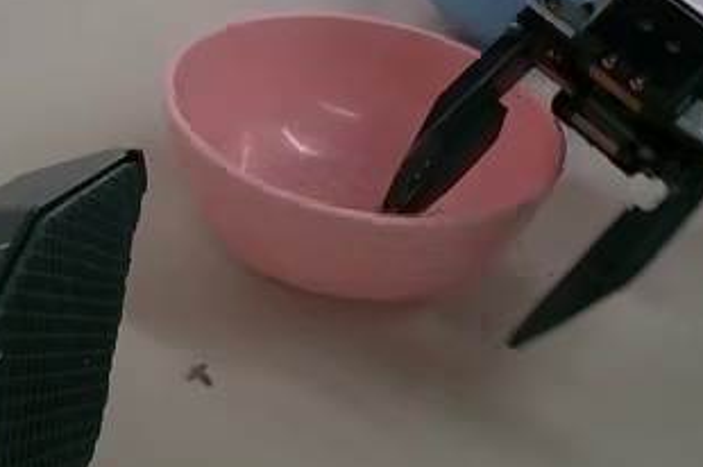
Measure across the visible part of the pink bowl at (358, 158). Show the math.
Actual size ≈ 11.1 cm
Opposite edges: (167, 116), (544, 200)
Size in pixels = √((544 - 167)² + (200 - 116)²) = 386 px
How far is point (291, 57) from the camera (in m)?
0.352
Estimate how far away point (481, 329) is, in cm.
27.9
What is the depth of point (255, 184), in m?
0.242
